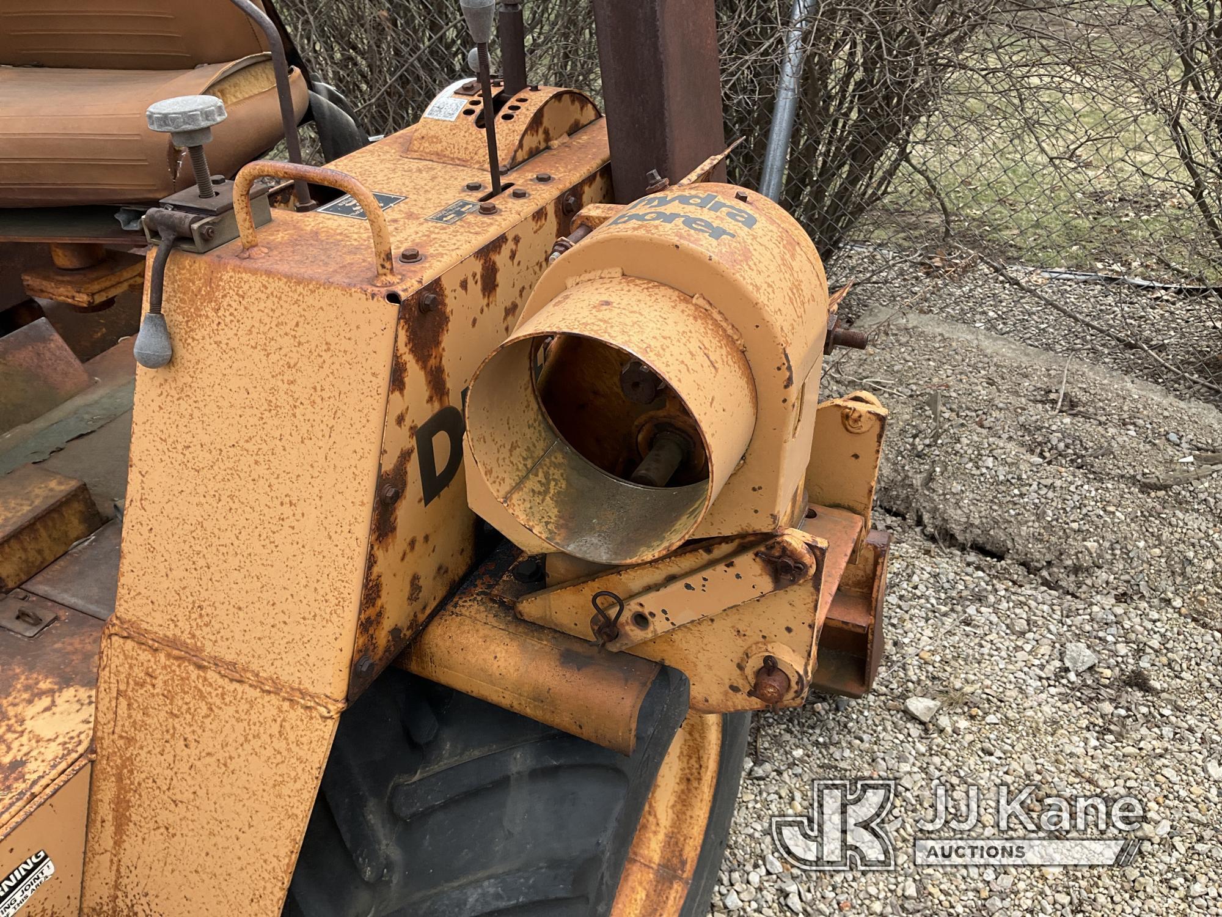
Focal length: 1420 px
What's the actual width across the cylindrical metal housing located at <707, 369>?
=> approximately 32 centimetres
how long the metal grab handle located at <318, 180> is?
=> approximately 15 centimetres
what's the real distance the cylindrical metal housing located at <707, 369> to the metal grab handle located at <318, 180>
=> approximately 39 centimetres
Distance of the cylindrical metal housing located at <707, 369> from the lens?
=> approximately 120 centimetres
